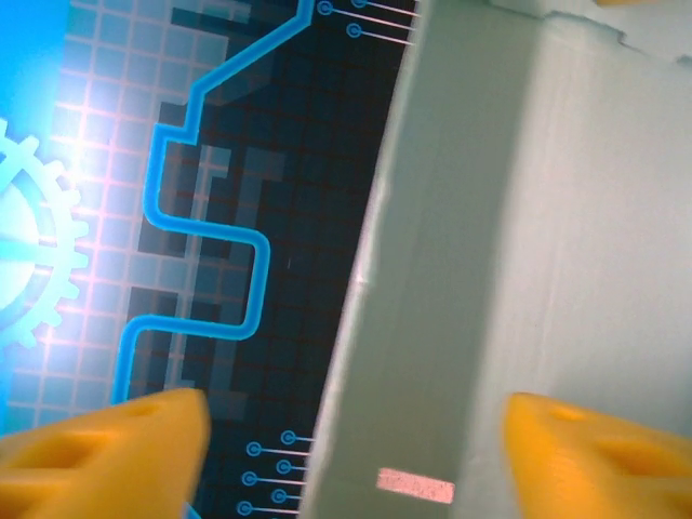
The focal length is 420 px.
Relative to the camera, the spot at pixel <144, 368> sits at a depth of 19 inches.
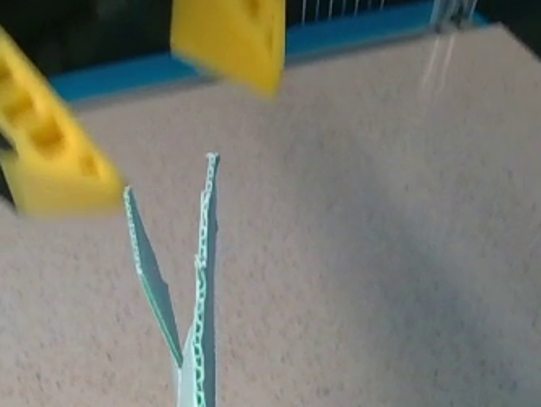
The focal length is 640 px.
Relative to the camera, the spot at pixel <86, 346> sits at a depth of 19 inches.
